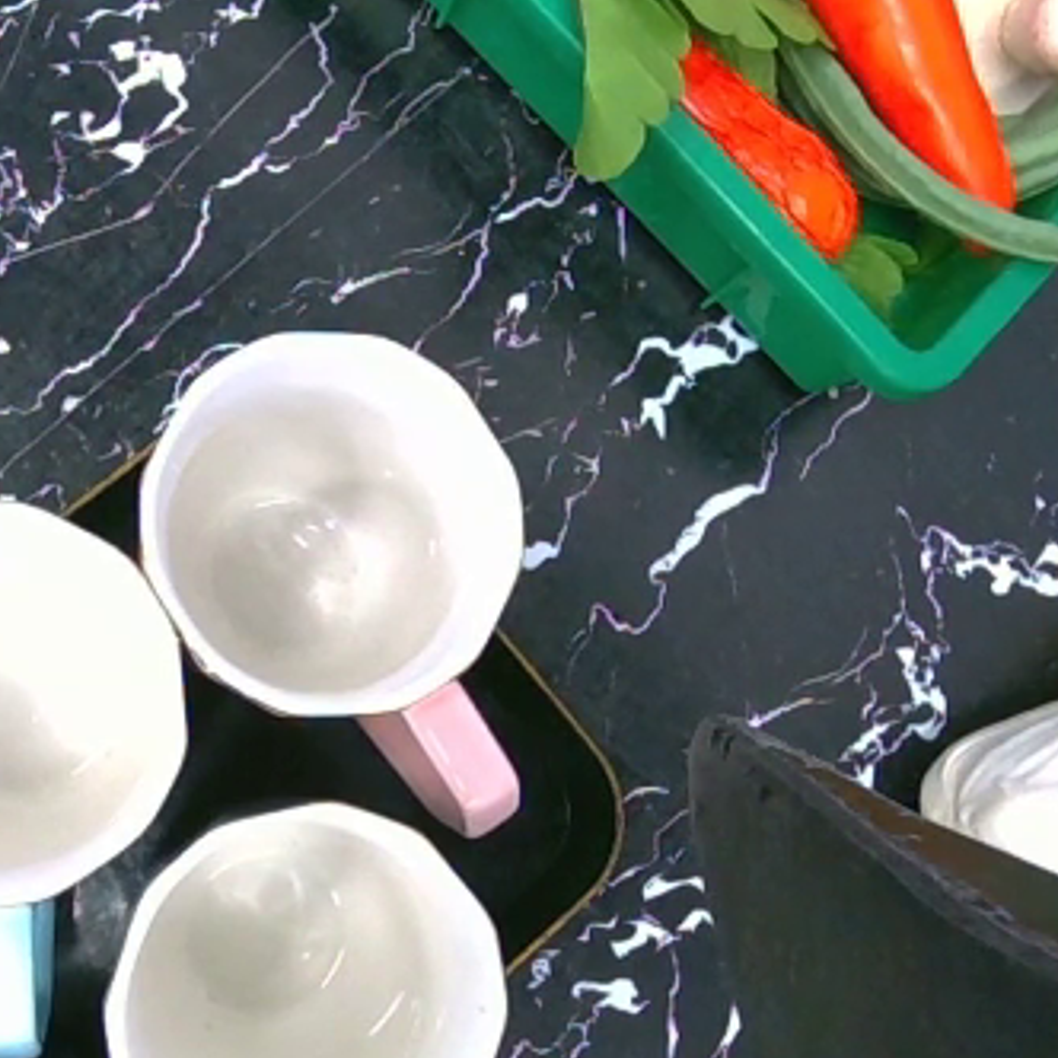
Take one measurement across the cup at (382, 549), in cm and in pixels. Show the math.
Actual size ≈ 7.9 cm
Edges: (280, 712), (473, 404)
Size in pixels = √((473 - 280)² + (712 - 404)²) = 363 px
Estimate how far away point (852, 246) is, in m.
0.379
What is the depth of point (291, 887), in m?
0.297
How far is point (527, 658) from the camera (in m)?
0.391
